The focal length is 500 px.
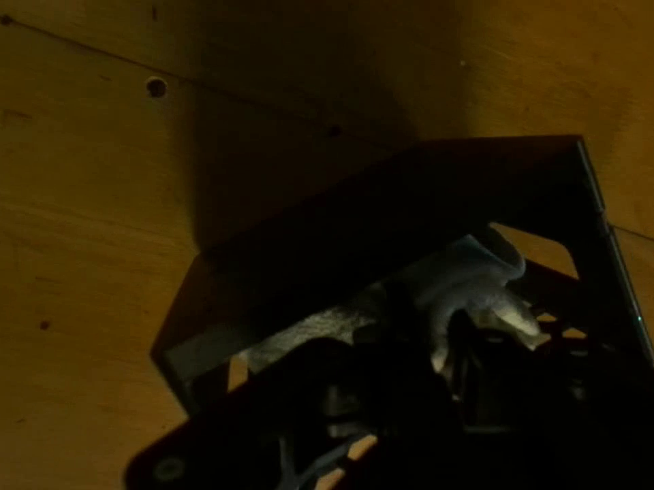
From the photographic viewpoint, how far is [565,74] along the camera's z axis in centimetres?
27.1

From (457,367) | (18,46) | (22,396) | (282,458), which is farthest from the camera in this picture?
(22,396)

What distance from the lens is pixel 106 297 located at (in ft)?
0.844

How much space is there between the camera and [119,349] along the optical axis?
26.4 centimetres

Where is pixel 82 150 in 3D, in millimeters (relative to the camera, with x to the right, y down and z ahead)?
(-118, -46, 242)

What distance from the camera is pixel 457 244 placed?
0.164 metres

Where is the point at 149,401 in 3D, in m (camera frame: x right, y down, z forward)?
(-0.097, 0.085, 0.272)

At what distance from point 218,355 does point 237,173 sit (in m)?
0.129

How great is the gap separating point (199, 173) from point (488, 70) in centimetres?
16.0

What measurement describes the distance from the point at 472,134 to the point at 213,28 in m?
0.143

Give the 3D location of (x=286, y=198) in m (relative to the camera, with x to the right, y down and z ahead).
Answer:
(-0.021, -0.024, 0.262)

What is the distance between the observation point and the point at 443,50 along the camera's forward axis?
0.259 meters

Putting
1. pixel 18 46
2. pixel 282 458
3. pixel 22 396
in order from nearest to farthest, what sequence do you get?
pixel 282 458
pixel 18 46
pixel 22 396

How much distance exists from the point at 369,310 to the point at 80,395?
0.181 metres

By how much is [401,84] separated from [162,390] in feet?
0.679

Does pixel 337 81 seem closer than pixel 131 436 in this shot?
Yes

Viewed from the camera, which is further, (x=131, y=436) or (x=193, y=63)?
(x=131, y=436)

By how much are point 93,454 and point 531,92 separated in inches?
12.16

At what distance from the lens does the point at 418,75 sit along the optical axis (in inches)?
10.21

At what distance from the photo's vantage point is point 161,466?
8.4 centimetres

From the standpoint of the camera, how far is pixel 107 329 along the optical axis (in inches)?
10.27

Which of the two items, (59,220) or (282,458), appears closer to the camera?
(282,458)

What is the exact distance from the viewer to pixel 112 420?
271mm
